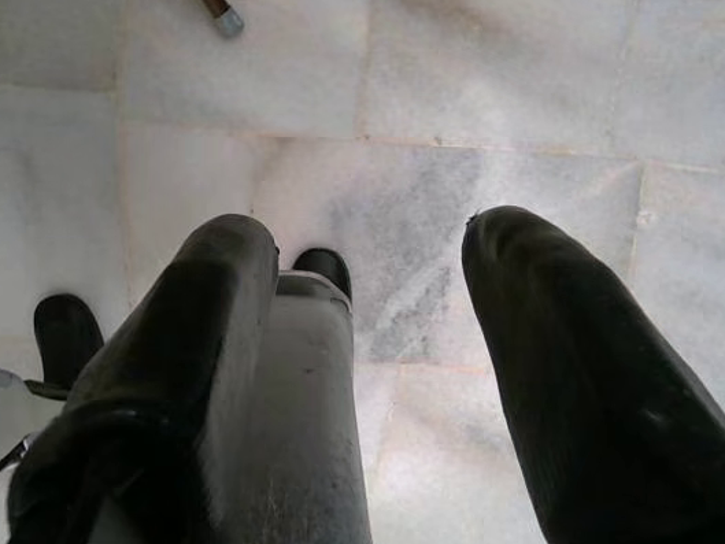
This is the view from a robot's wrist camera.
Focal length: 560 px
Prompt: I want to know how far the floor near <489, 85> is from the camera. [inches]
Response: Somewhere near 24.1 in.

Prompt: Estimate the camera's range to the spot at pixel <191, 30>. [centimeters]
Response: 60.6 cm.

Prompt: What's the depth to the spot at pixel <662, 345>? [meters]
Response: Estimated at 0.069 m.

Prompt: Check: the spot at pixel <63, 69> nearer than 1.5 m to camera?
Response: yes

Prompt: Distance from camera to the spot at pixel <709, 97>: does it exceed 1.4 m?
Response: no

